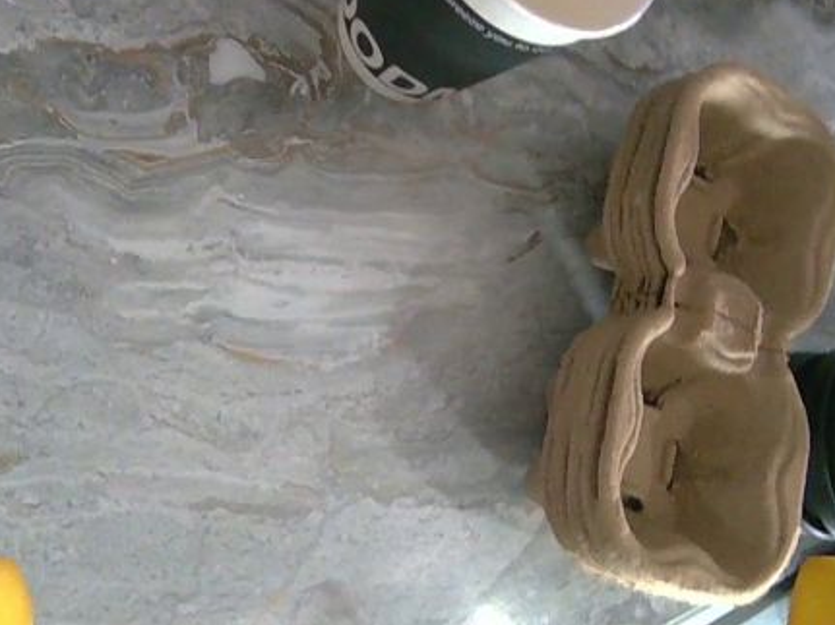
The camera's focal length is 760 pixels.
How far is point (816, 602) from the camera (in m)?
0.088
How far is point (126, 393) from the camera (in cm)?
26.9
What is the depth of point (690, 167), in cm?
29.9
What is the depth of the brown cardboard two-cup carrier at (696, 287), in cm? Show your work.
Physical size ≈ 21.1 cm
Opposite edges: (653, 594), (728, 65)
Size in the image = √((728 − 653)² + (594 − 65)²) = 534 px
Depth = focal length × physical size ÷ size in the image = 760 × 21.1 ÷ 534 = 30.0 cm
